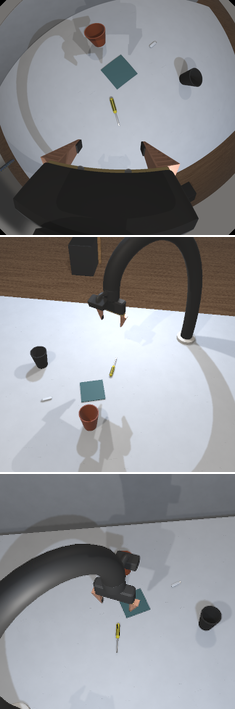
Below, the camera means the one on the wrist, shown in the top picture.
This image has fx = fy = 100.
Question: left/right + up/down from the gripper's centerline to the cup at (x=95, y=32)
Answer: left 8 cm; up 30 cm

Question: Does reaching the plug at (x=153, y=44) mean moving the hand left or right?
Answer: right

Question: fingertips to the tile at (x=119, y=72), full move in tool frame pls
Answer: right 1 cm; up 14 cm; forward 26 cm

Question: In a straight line, how far is the screwdriver at (x=114, y=109) from the fingertips?
Answer: 25 cm

